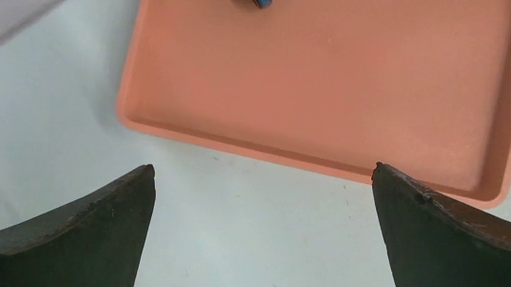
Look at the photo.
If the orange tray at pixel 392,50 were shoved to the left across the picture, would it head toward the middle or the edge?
The middle.
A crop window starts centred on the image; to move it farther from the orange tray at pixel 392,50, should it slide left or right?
Left.
